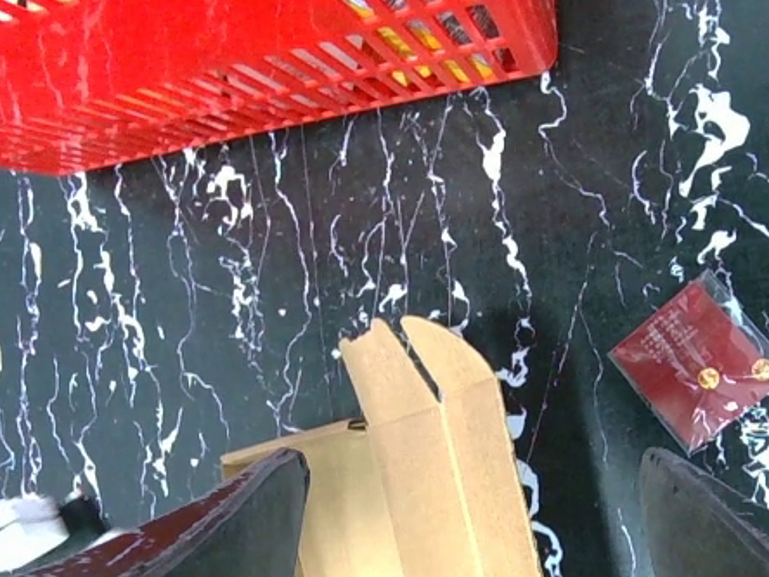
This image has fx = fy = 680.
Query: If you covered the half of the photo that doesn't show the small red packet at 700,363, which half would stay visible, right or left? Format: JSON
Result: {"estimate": "right"}
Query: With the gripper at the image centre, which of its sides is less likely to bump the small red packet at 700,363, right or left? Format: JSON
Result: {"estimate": "left"}
